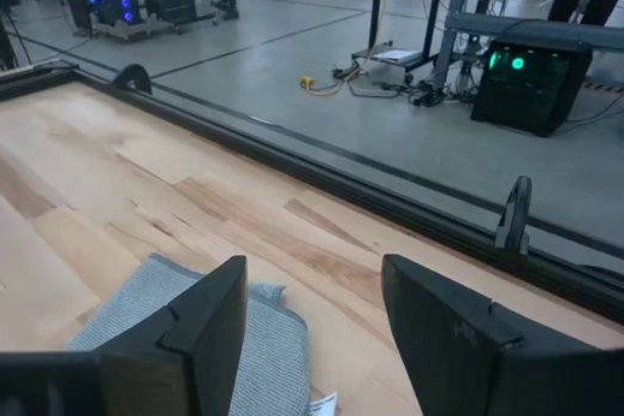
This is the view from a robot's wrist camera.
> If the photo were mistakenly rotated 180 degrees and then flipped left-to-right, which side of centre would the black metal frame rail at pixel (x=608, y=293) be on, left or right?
right
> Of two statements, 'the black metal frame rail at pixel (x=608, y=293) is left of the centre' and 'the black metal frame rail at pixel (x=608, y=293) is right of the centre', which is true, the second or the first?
the second
